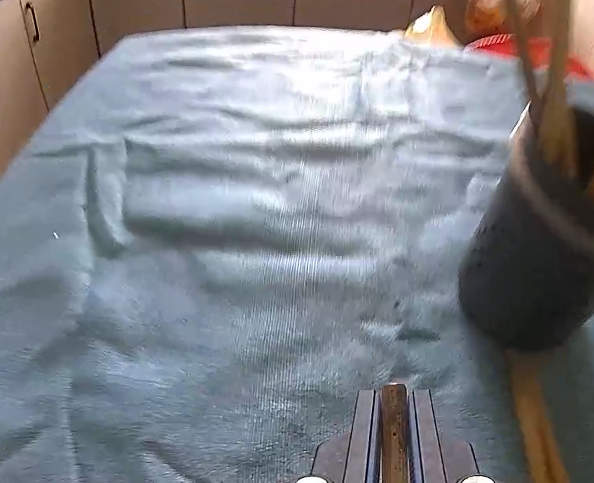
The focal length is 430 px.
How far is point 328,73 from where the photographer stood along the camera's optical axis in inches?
14.81

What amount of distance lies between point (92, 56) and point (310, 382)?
1.600 metres

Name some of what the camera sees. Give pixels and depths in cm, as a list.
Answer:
- blue cloth (230,216): 25.3 cm
- dark round holder (566,259): 14.0 cm

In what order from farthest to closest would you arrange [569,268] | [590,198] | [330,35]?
[330,35] → [569,268] → [590,198]

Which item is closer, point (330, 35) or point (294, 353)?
point (294, 353)

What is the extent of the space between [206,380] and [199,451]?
0.033m

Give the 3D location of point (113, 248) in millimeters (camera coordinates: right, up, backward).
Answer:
(-110, -1, -239)

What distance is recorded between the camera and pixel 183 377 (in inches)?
7.38

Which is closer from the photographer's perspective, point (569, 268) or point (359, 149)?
point (569, 268)

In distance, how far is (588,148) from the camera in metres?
0.165

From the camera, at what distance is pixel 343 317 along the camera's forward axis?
0.207 meters

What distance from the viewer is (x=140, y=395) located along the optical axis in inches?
7.14

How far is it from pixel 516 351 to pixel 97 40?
166.6 cm

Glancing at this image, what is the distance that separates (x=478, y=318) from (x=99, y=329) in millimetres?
194

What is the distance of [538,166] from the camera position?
0.448ft

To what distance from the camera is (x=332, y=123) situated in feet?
1.043

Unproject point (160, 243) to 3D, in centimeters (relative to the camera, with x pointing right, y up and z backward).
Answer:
(-7.9, 0.0, -24.1)

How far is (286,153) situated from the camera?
293 mm
